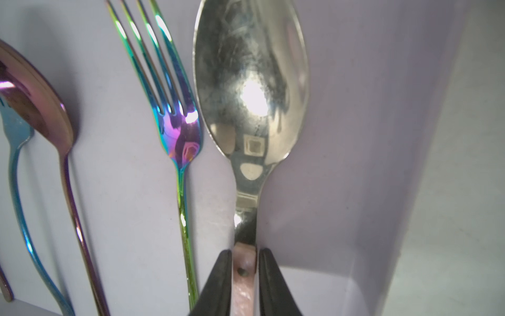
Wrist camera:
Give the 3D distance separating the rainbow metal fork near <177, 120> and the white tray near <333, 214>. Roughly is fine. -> roughly 8 cm
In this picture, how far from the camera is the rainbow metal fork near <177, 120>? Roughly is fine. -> The rainbow metal fork near <177, 120> sits about 9 cm away.
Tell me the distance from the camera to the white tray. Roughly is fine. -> Its depth is about 8 cm.
